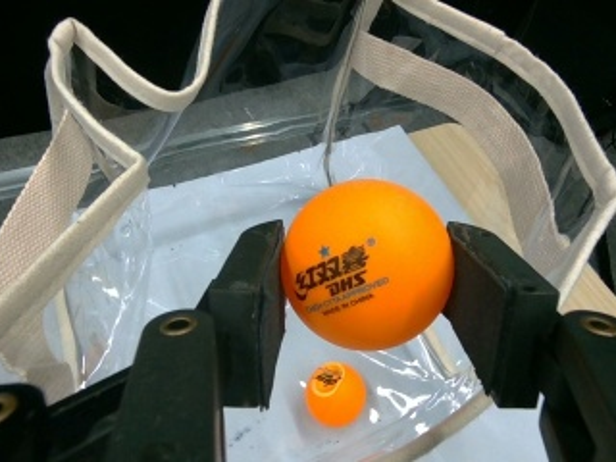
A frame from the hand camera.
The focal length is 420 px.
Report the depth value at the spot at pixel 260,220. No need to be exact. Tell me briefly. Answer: Maybe 373 millimetres.
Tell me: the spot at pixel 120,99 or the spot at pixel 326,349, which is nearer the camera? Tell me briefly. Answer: Looks like the spot at pixel 120,99.
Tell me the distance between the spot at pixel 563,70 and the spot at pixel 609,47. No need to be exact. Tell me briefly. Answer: About 142 millimetres apart.
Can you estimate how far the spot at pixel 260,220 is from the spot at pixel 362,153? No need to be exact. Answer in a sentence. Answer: They're about 133 millimetres apart.
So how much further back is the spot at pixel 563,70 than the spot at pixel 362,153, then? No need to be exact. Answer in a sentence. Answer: The spot at pixel 563,70 is 875 millimetres farther back.
